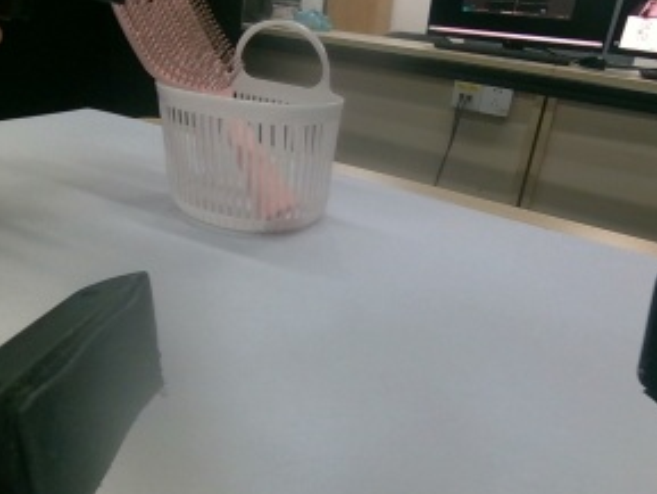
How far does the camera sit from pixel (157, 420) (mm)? 200 millimetres
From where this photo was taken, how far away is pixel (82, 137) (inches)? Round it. 22 inches
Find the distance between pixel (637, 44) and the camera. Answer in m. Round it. 1.45 metres
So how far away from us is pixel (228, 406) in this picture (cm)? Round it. 21 centimetres
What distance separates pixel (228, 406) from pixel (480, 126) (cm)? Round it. 141 centimetres
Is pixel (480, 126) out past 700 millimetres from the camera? yes
